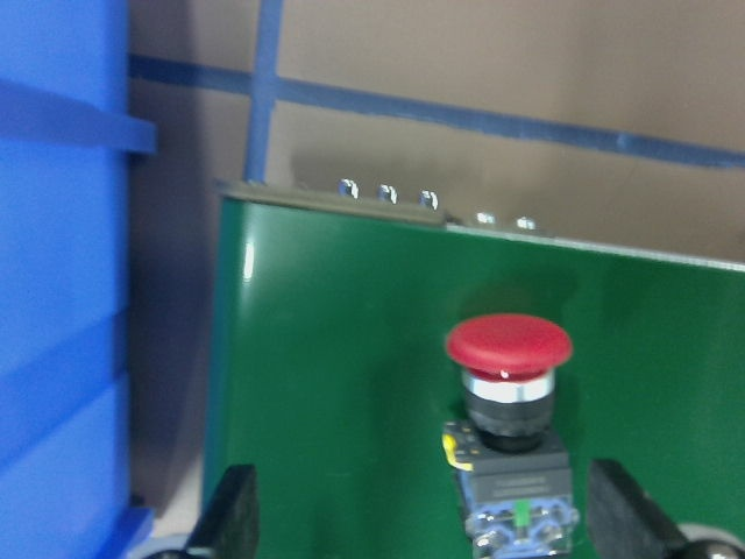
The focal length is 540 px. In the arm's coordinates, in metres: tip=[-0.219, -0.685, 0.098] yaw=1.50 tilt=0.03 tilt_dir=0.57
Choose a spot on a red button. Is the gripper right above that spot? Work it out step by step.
Red button: pixel (520, 346)
Spot straight below the gripper: (408, 424)
Offset right in the image ≈ 0.038 m
Offset up in the image ≈ 0.032 m
Image right, in the arm's axes = (cos(yaw), sin(yaw)) = (cos(1.50), sin(1.50)) = (0.071, 0.997)
Image up, in the arm's axes = (-sin(yaw), cos(yaw)) = (-0.997, 0.071)
Move = offset right · image right + offset up · image up = 0.038 · (0.071, 0.997) + 0.032 · (-0.997, 0.071) = (-0.029, 0.040) m
Target = tip + move = (-0.219, -0.685) + (-0.029, 0.040) = (-0.248, -0.645) m
Distance to move = √((-0.029)² + 0.040²) = 0.049 m
Lined up (within 0.02 m)? 0.049 ≥ 0.02, so no
